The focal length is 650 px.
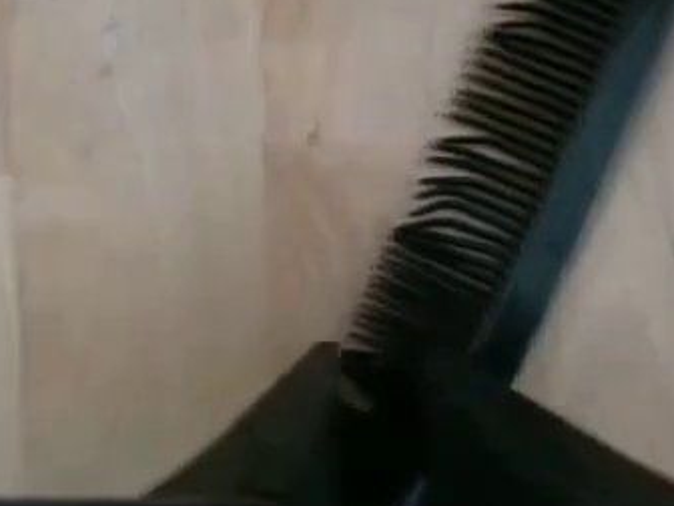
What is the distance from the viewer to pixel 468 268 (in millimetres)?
108

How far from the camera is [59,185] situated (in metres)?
0.12

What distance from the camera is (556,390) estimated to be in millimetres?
112

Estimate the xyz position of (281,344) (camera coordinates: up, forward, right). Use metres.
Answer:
(-0.016, 0.115, -0.010)

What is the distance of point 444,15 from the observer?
0.11 meters

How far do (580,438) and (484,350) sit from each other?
0.04 meters

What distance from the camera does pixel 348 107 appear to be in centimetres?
11.3

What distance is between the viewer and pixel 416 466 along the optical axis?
103 mm

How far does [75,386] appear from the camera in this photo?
0.12 m

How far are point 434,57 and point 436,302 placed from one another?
0.04 m

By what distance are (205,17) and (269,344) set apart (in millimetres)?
60

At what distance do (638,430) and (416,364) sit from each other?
4.2 cm

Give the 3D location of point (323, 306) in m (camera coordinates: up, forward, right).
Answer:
(-0.009, 0.114, -0.002)

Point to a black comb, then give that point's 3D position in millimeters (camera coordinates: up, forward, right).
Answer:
[530,155], at (16, 109, 32)

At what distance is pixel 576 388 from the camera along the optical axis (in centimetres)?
11.2
